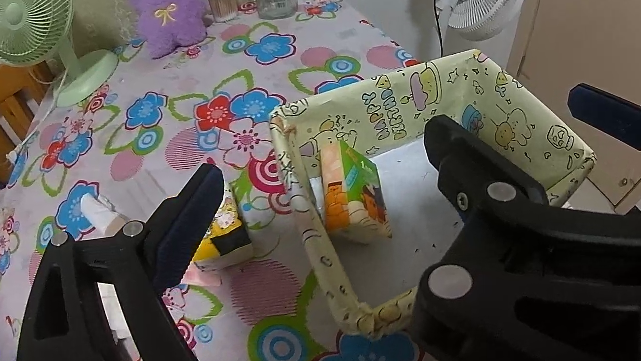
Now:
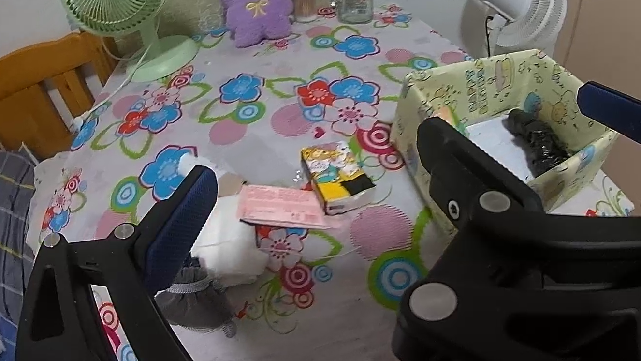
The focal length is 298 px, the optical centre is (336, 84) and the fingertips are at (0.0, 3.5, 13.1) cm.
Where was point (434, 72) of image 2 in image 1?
[314, 101]
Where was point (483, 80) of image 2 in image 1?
[393, 101]
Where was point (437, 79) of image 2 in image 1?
[317, 111]
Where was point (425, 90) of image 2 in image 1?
[301, 127]
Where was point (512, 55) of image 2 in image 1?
[436, 63]
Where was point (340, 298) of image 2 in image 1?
out of view
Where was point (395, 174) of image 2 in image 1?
[285, 221]
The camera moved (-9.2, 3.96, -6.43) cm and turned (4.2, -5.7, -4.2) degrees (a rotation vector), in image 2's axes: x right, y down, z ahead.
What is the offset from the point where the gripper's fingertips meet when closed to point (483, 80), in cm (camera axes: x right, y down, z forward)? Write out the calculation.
Match in image 1: (393, 101)
Lens distortion: too large to triangulate
Depth by eye ≈ 29.8 cm
Right of the camera ≈ 16.0 cm
Down from the camera ≈ -0.4 cm
From the fingertips = (right, down, depth) - fingertips = (16.0, -0.4, 29.8) - (0.0, 3.5, 13.1) = (16.0, -3.9, 16.7) cm
Between the fingers? no
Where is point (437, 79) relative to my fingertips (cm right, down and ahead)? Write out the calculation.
Match in image 1: (317, 111)
Lens distortion: small
Without the rotation = (317, 111) rotated by (-4.2, 5.7, 4.2) degrees = (344, 133)
Shift in x = 344 - 437 = -93 px
Pixels from centre = 344 - 336 = 8 px
Depth = (focal length × move right - pixels from centre × move ahead) / shift = (298 × (-9.2) - 8 × (-6.43)) / (-93) = (-2741.6 - (-51.44)) / (-93) = -2690.16 / (-93) = 28.9 cm
Right of the camera ≈ 10.1 cm
Down from the camera ≈ -0.5 cm
From the fingertips = (right, down, depth) - fingertips = (10.1, -0.5, 28.9) - (0.0, 3.5, 13.1) = (10.1, -4.0, 15.8) cm
Between the fingers? no
